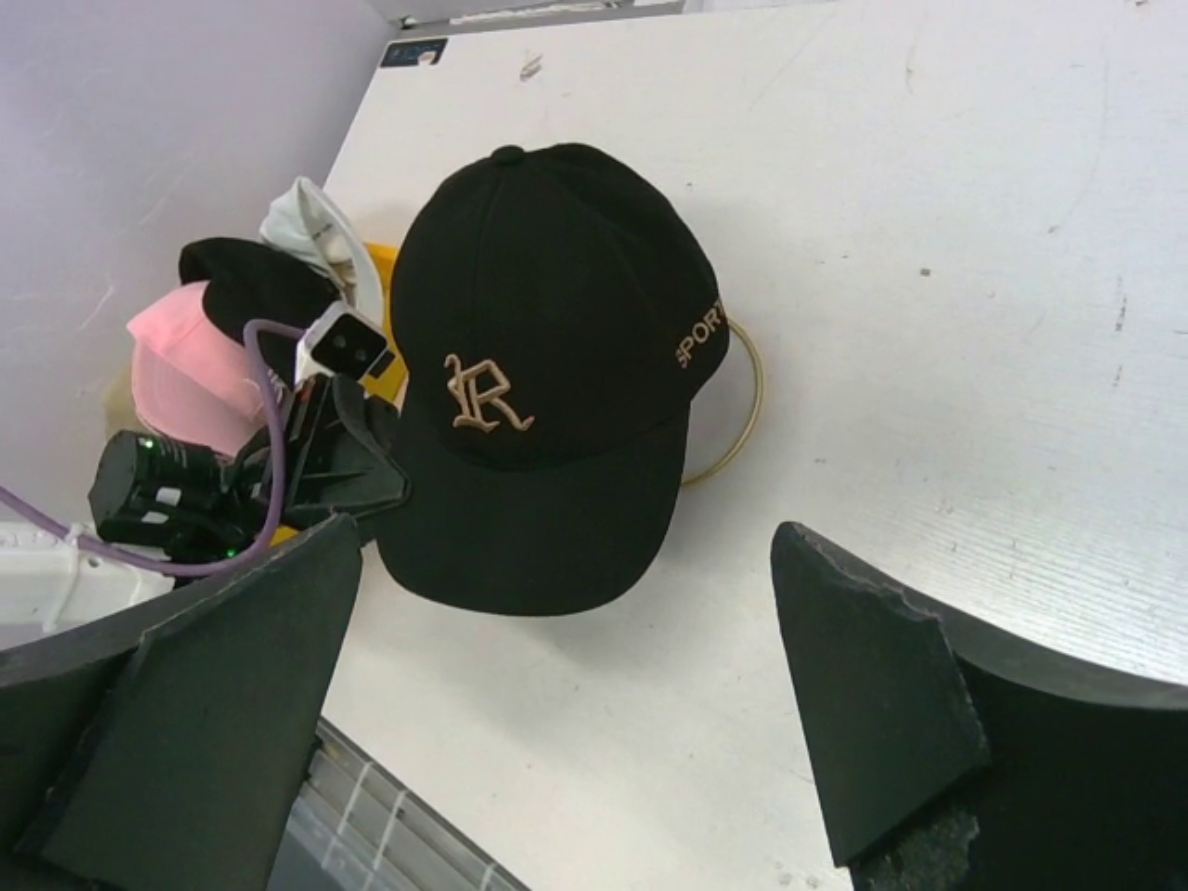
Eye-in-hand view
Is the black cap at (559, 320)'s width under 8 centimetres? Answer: Nope
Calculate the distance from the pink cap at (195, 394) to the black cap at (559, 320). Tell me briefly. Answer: The distance is about 41.0 centimetres.
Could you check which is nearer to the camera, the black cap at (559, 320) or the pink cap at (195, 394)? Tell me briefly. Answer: The black cap, by the look of it.
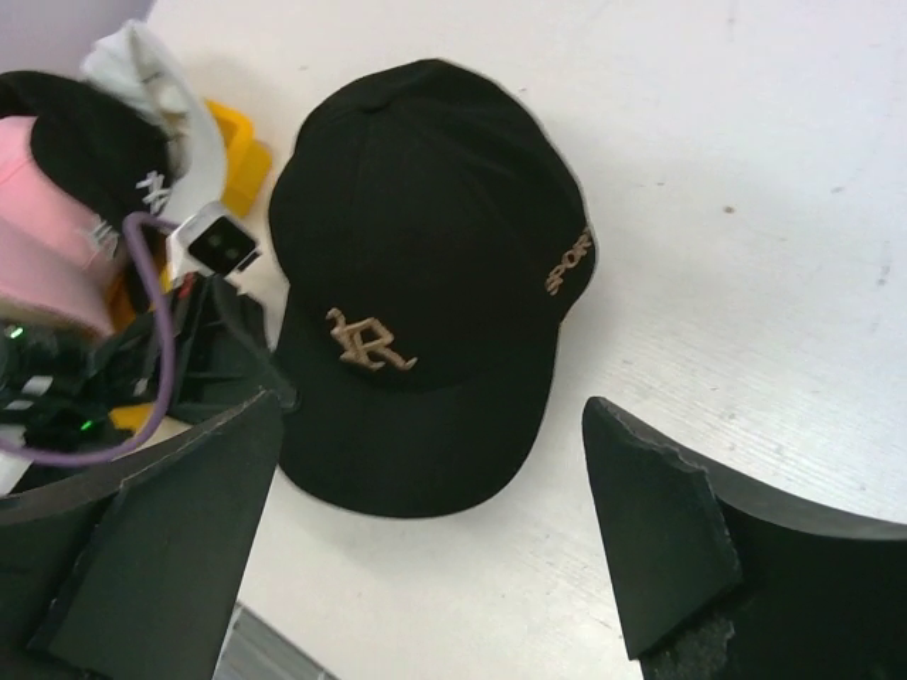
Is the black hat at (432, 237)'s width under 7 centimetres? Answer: Nope
